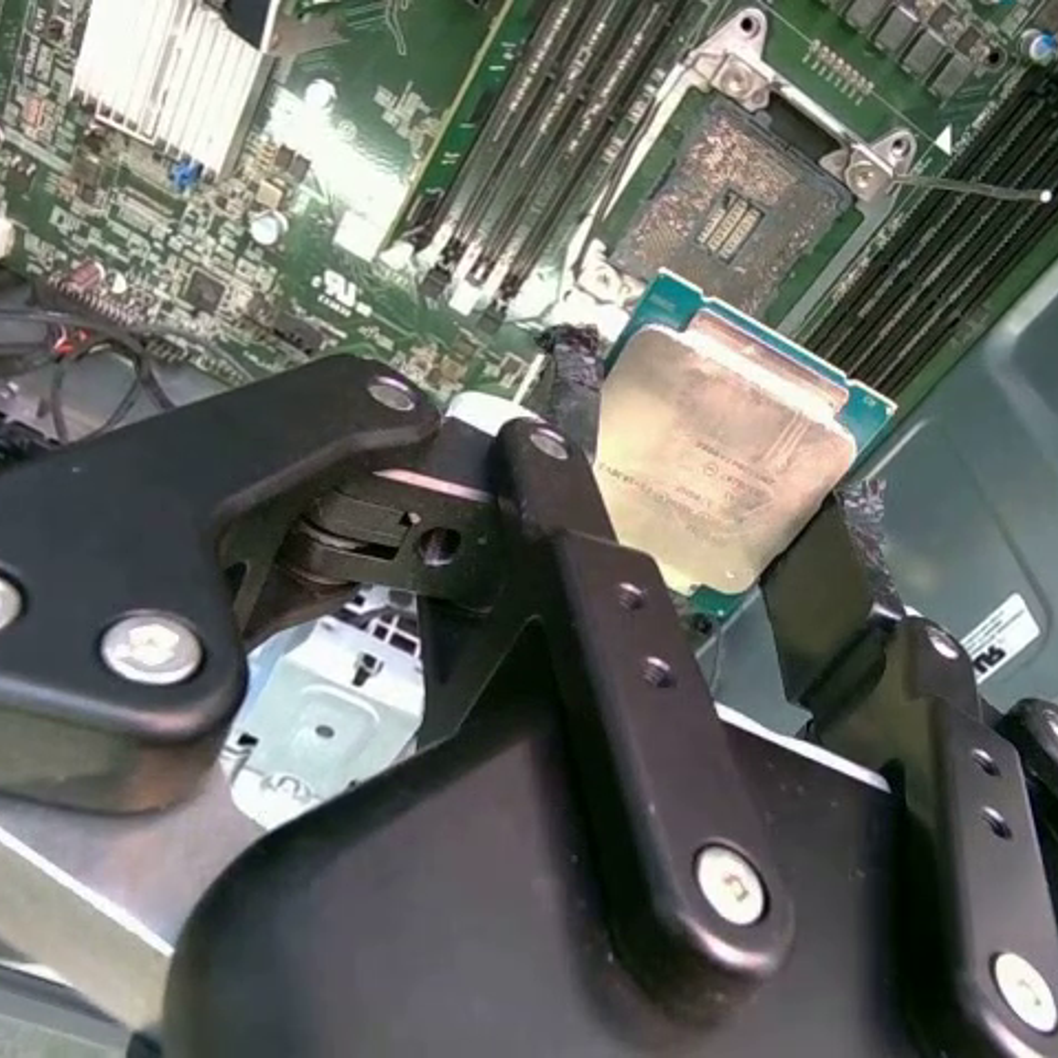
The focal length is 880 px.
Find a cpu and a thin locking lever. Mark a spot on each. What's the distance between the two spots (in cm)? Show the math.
Cpu: pixel (728, 452), depth ≈ 14.2 cm
Thin locking lever: pixel (988, 192), depth ≈ 25.9 cm
Offset across the image ≈ 12.5 cm
Depth offset = 25.9 - 14.2 = 11.7 cm
Straight-line distance = √(offset across the image² + depth offset²) = √(12.5² + 11.7²) = 17.1 cm
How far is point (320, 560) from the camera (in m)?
0.100
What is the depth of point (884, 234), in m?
0.270
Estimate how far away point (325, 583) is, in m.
0.101
